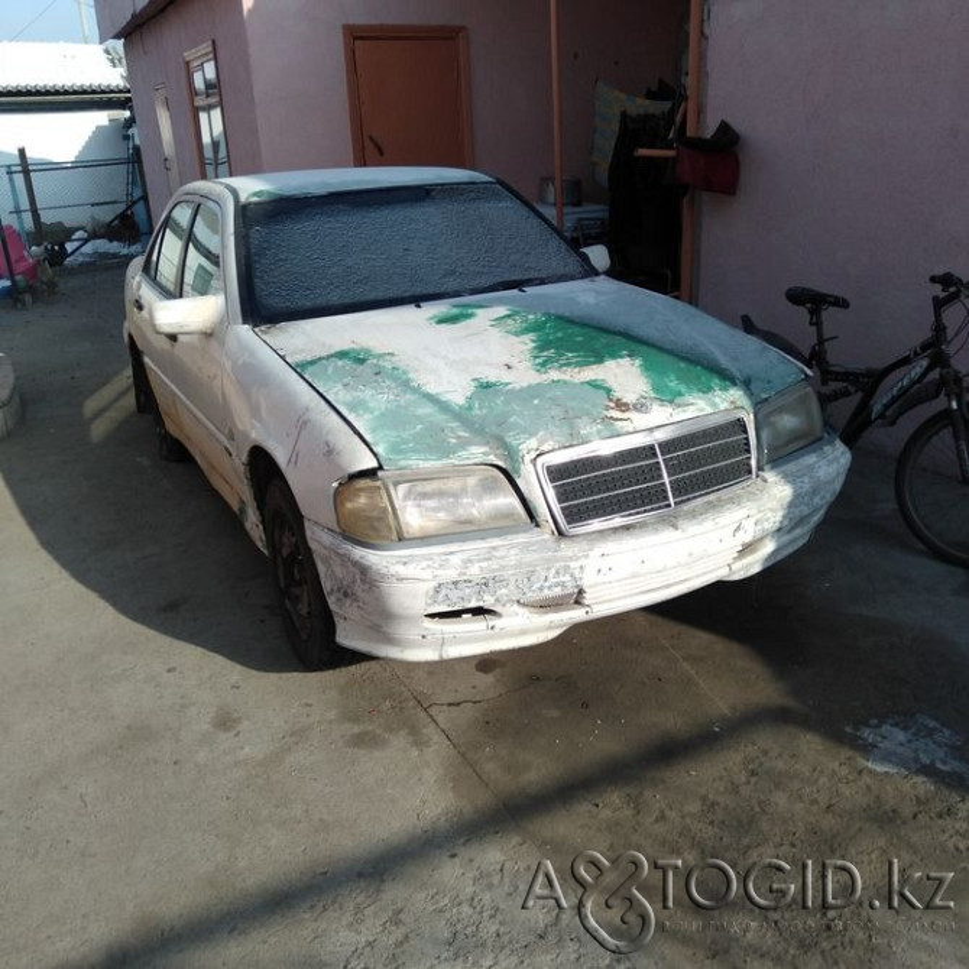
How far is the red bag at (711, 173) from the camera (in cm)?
553.1
